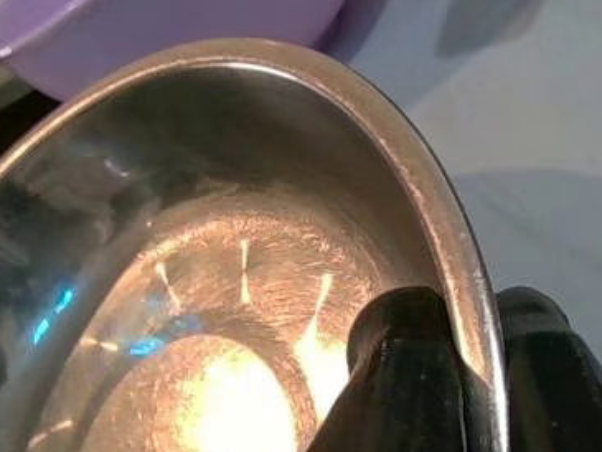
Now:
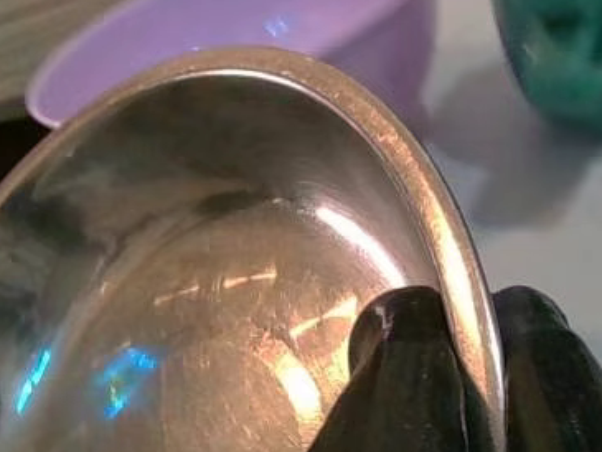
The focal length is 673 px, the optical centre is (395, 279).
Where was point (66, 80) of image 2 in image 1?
[18, 13]
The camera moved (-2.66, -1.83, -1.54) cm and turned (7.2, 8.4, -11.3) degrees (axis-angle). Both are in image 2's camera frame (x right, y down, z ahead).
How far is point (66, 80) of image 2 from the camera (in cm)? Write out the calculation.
Match in image 1: (18, 13)
Lens distortion: small
With the camera's turn undone = (18, 13) rotated by (-7.2, -8.4, 11.3) degrees = (-44, 7)
Shift in x = -44 - 66 = -110 px
Pixels from centre = -44 - 395 = -439 px
Depth = (focal length * move right - pixels from centre * move ahead) / shift = (673 * (-2.66) - (-439) * (-1.54)) / (-110) = (-1790.18 - 676.06) / (-110) = -2466.24 / (-110) = 22.4 cm
